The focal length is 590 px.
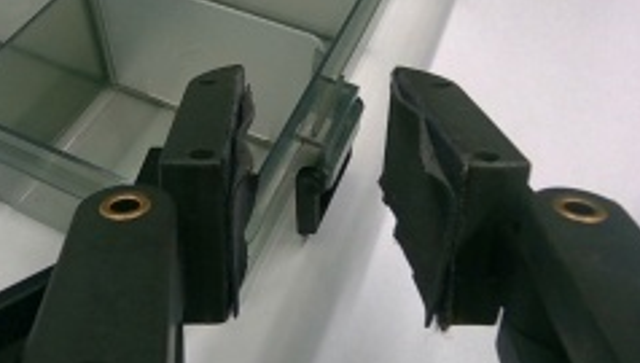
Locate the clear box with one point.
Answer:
[41,9]

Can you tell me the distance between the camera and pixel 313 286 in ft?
0.458

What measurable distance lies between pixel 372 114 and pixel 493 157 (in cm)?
10.4

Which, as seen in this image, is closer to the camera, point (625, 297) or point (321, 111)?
point (625, 297)

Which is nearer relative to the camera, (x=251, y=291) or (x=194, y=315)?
(x=194, y=315)

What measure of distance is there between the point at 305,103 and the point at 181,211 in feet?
0.161

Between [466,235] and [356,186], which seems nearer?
[466,235]

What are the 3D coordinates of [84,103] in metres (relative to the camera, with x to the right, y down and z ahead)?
(-0.066, -0.022, 0.157)

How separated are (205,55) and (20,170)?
53 mm

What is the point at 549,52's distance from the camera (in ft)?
0.647

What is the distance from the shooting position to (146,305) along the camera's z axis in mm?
52

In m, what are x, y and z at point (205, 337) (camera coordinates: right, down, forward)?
(-0.026, 0.034, 0.130)

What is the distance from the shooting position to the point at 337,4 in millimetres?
175

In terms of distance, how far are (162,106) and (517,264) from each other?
4.67 inches

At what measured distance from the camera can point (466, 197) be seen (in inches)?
2.79

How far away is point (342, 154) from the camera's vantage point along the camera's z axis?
0.131 metres

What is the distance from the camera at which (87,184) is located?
0.104 m

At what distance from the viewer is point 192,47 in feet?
0.462
